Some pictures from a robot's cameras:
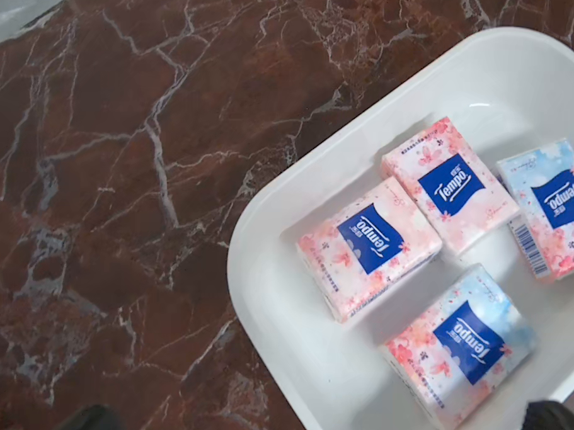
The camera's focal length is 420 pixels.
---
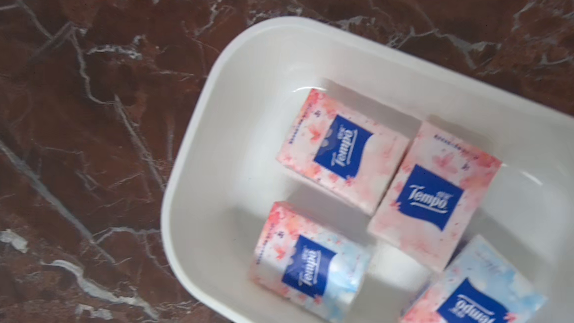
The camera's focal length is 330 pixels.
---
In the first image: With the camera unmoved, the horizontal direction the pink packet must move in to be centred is left.
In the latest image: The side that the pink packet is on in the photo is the right.
